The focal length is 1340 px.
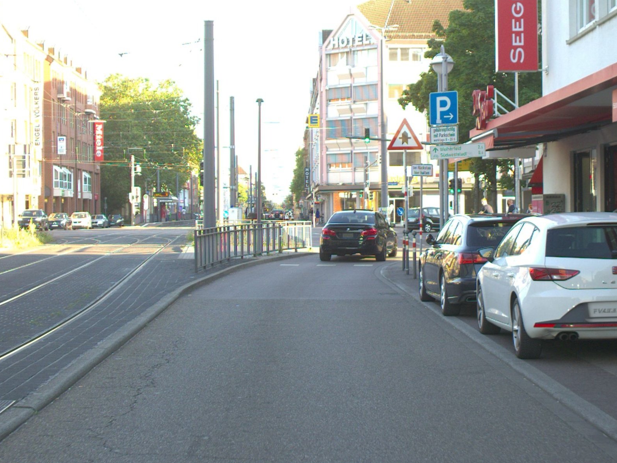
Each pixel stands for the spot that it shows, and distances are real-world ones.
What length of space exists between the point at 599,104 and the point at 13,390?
16.6 m

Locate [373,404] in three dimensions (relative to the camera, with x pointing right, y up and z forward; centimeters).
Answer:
(51, -135, 1052)

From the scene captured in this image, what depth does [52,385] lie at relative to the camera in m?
11.1

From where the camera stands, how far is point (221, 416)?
9826mm

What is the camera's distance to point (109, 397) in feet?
35.7

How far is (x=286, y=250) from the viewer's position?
4028 cm

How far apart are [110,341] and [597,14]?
732 inches

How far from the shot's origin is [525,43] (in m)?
33.2

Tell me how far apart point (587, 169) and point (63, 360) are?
66.1ft

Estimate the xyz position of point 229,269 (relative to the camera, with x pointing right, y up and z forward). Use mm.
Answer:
(-1803, -849, 30440)

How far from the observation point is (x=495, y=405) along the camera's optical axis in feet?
34.6

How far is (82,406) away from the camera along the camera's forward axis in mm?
10374

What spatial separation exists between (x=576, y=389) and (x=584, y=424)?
60.2 inches

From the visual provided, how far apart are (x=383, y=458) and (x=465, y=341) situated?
7.54 metres

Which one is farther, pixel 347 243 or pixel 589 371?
pixel 347 243

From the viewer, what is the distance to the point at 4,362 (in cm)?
1288

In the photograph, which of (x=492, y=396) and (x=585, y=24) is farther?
(x=585, y=24)

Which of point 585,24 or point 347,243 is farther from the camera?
point 347,243

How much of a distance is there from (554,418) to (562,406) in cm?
61

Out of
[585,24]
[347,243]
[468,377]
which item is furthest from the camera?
[347,243]

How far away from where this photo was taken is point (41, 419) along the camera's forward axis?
9.67m

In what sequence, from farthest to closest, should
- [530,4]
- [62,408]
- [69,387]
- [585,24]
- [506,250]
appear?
[530,4] → [585,24] → [506,250] → [69,387] → [62,408]

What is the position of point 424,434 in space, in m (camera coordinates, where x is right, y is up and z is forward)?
(0.79, -1.37, 9.13)
